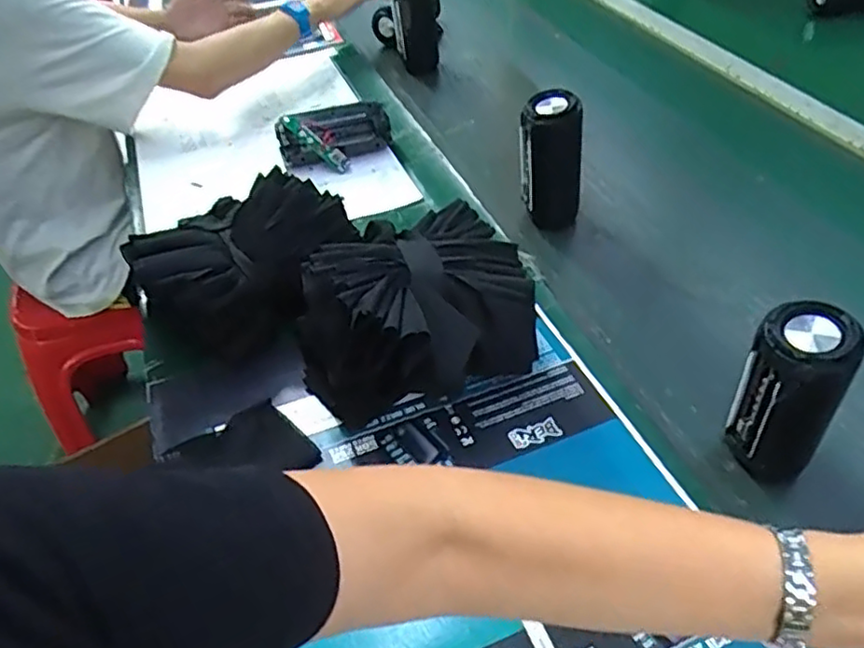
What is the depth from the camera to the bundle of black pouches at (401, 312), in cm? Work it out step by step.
Edges: (299, 346), (528, 271)
True size across the line of sight ≈ 21.3 cm
Size in the image = √((528 − 299)² + (346 − 271)²) = 241 px
Focal length ≈ 650 px
Distance = focal length × true size ÷ size in the image = 650 × 21.3 ÷ 241 = 57.4 cm
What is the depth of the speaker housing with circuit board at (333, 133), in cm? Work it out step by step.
Edges: (279, 149), (391, 129)
True size across the line of sight ≈ 14.7 cm
Size in the image = √((391 − 279)² + (149 − 129)²) = 114 px
Distance = focal length × true size ÷ size in the image = 650 × 14.7 ÷ 114 = 83.8 cm
